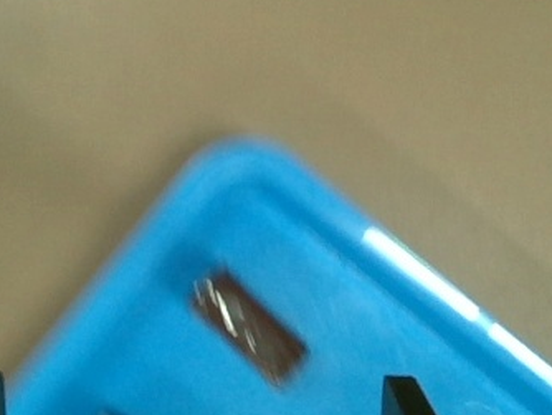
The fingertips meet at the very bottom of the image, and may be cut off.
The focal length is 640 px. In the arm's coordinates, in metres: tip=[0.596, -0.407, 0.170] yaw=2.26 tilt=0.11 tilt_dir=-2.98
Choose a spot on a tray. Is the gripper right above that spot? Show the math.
Tray: pixel (344, 343)
Spot straight below the gripper: (196, 297)
Gap right in the image ≈ 0.079 m
Gap up in the image ≈ -0.030 m
Image right, in the arm's axes = (cos(yaw), sin(yaw)) = (cos(2.26), sin(2.26)) = (-0.636, 0.772)
Image up, in the arm's axes = (-sin(yaw), cos(yaw)) = (-0.772, -0.636)
Move = gap right × image right + gap up × image up = 0.079 × (-0.636, 0.772) + (-0.030) × (-0.772, -0.636) = (-0.027, 0.080) m
Target = tip + move = (0.596, -0.407) + (-0.027, 0.080) = (0.569, -0.327) m
Distance to move = √((-0.027)² + 0.080²) = 0.084 m
Lined up (within 0.02 m)? 0.084 ≥ 0.02, so no
